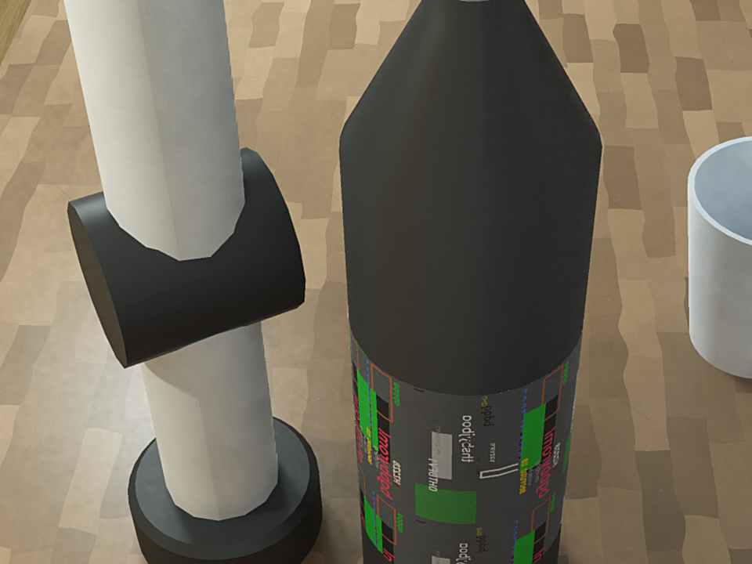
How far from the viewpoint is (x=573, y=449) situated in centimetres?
64.6

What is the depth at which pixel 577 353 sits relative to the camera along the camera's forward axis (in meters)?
0.49

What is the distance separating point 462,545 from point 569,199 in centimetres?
16.9

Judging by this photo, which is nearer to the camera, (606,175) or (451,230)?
(451,230)

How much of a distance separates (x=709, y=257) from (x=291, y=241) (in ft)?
0.79

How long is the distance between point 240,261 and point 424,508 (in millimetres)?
122

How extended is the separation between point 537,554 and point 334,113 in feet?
1.28

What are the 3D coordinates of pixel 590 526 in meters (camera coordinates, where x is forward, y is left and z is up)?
(0.612, -0.099, -0.113)

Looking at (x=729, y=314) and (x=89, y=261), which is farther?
(x=729, y=314)

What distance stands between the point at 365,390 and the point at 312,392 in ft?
0.61

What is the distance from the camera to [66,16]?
954mm

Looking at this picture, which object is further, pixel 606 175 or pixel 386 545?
pixel 606 175

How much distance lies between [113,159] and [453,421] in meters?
0.15

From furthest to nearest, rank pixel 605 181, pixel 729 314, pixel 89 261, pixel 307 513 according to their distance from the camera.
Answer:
pixel 605 181, pixel 729 314, pixel 307 513, pixel 89 261

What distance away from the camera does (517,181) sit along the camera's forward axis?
1.347ft

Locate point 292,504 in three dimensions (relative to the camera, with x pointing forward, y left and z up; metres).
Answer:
(0.582, 0.037, -0.097)

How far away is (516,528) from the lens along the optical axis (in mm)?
524

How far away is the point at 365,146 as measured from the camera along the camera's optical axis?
0.43 meters

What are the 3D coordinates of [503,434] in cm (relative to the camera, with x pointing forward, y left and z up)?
(48.1, -4.6, -5.5)

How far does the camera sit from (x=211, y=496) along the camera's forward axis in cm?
56.6

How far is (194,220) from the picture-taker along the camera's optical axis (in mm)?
463

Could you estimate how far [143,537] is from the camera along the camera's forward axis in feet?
1.91

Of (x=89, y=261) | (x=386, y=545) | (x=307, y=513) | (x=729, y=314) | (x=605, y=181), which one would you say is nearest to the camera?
(x=89, y=261)
